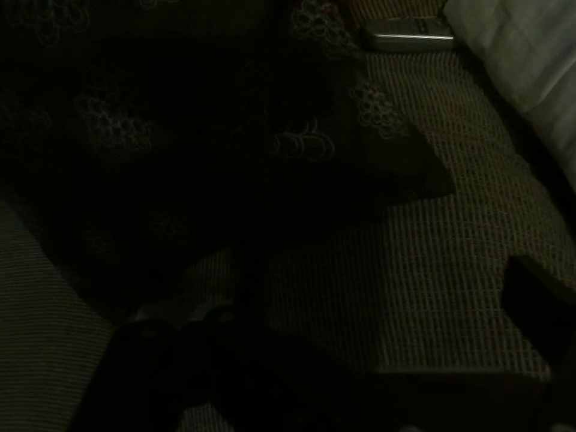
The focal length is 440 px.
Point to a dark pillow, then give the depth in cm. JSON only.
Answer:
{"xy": [176, 143], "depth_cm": 32.0}

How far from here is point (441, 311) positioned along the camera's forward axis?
327 mm

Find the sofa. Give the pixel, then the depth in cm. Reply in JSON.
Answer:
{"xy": [446, 294], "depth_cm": 33.0}

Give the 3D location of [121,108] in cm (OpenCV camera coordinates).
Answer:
(-12.1, -7.9, 32.7)

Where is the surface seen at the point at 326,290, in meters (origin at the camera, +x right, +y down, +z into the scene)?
(0.032, 0.062, 0.368)

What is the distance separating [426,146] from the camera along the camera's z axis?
1.019 feet

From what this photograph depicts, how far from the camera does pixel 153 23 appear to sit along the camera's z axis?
0.30 m

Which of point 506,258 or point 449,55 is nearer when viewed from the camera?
point 506,258

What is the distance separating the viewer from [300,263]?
0.39 metres

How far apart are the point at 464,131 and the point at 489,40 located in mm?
90

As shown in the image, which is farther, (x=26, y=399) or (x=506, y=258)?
(x=26, y=399)

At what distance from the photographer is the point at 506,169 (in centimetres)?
36.9

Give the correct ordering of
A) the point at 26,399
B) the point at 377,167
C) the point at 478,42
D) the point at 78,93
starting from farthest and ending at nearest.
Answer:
1. the point at 26,399
2. the point at 478,42
3. the point at 78,93
4. the point at 377,167

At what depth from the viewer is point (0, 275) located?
2.092 feet

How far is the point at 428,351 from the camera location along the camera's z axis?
32.2 cm

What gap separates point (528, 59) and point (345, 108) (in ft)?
0.63

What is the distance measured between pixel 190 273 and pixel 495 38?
0.36m

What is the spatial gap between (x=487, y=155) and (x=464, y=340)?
0.16 m

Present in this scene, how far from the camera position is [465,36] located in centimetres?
43.1
